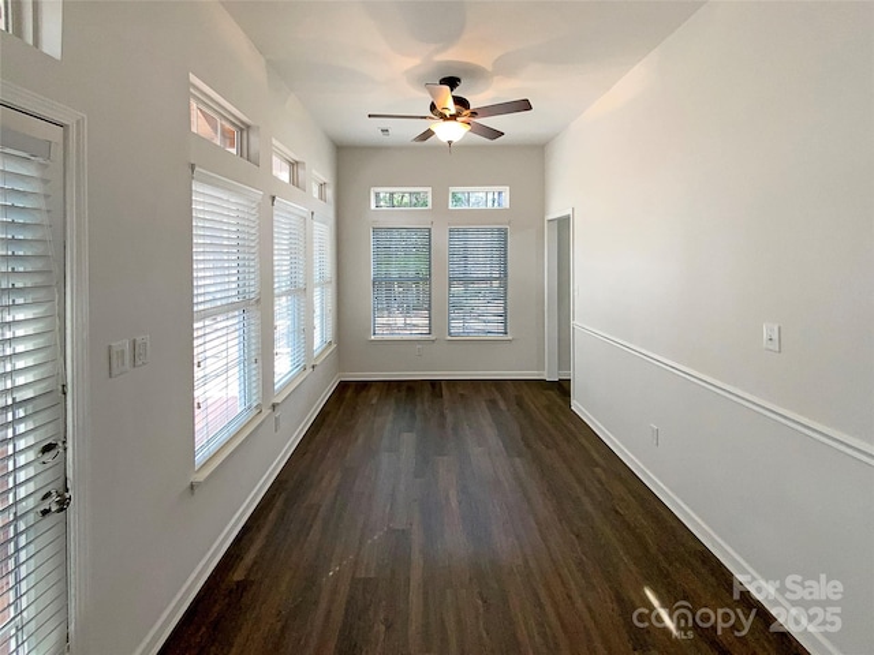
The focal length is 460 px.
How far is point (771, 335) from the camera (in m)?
2.11
